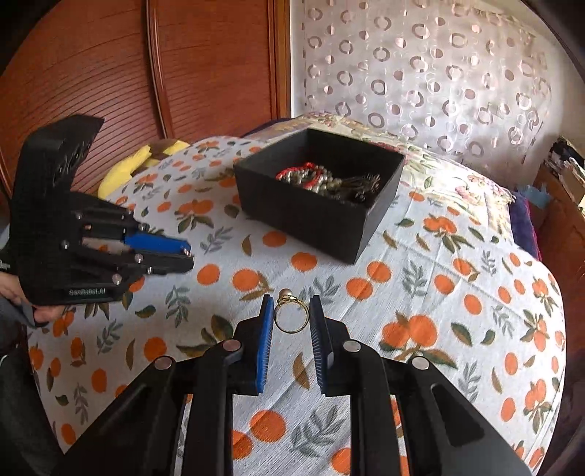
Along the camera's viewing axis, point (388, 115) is 161.0 cm out.
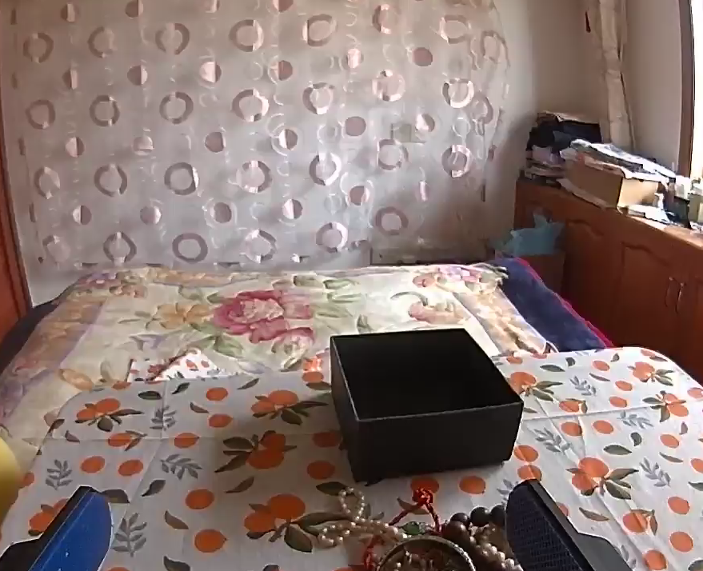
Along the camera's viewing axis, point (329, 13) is 196.2 cm out.
